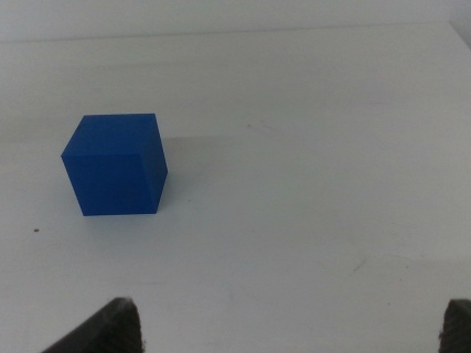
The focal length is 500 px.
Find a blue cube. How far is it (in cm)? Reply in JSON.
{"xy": [116, 163], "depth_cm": 32.0}
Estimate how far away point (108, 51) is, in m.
0.569
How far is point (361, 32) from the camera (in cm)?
58.2
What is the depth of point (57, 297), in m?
0.297
